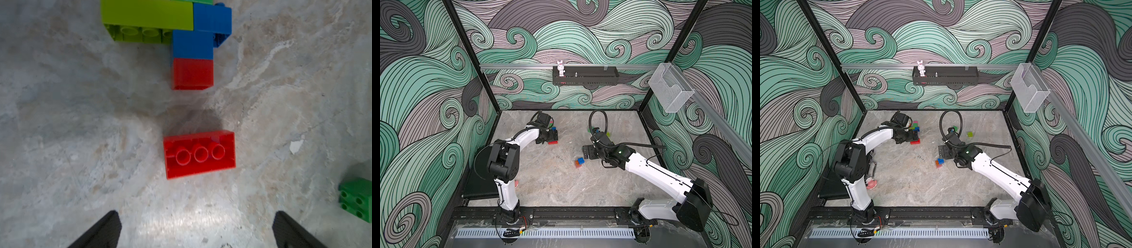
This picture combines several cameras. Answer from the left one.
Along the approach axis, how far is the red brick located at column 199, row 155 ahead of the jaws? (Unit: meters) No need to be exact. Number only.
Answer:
0.06
